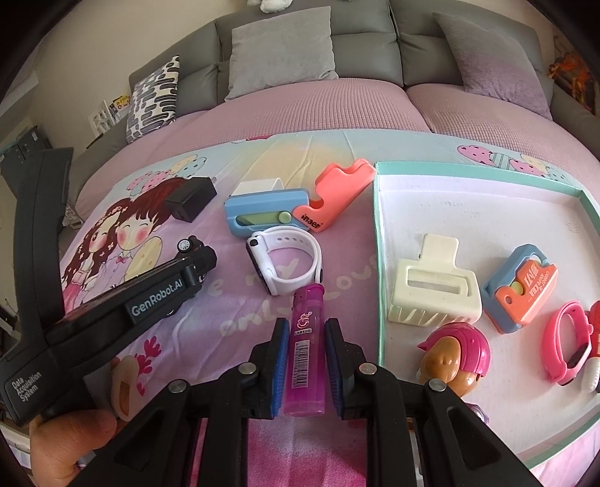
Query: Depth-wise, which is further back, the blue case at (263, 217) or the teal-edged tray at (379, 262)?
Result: blue case
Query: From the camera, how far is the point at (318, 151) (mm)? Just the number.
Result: 259
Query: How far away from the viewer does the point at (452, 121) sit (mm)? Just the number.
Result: 314
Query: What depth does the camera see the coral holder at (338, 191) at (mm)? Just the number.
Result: 163
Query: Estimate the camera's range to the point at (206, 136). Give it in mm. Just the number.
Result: 435
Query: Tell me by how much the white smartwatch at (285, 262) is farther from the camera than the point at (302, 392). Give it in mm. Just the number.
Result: 81
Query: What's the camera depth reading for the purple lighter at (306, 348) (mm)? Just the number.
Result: 108
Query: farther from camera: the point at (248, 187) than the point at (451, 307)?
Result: Yes
